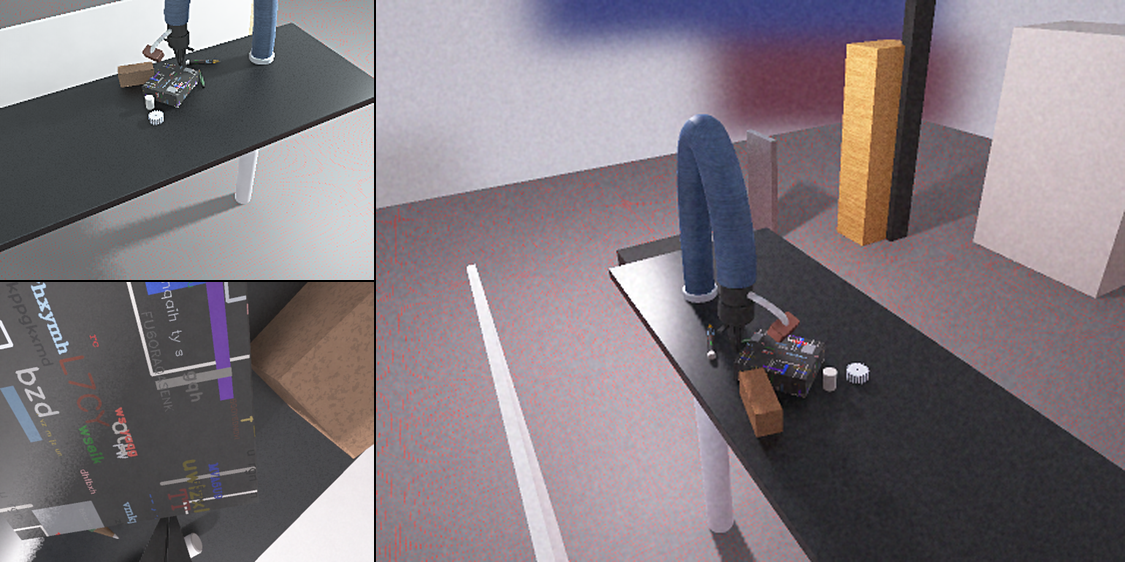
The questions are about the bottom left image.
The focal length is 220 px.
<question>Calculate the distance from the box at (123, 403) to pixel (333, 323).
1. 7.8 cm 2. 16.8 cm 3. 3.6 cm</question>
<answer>1. 7.8 cm</answer>
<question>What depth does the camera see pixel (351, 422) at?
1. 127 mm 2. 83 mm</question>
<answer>2. 83 mm</answer>
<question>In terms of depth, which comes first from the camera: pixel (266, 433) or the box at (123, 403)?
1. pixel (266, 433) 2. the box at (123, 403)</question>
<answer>2. the box at (123, 403)</answer>
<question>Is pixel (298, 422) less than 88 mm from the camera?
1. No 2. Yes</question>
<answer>1. No</answer>
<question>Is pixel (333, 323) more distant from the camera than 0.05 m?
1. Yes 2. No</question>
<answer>1. Yes</answer>
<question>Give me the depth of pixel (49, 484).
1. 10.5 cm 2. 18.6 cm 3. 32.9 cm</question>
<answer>1. 10.5 cm</answer>
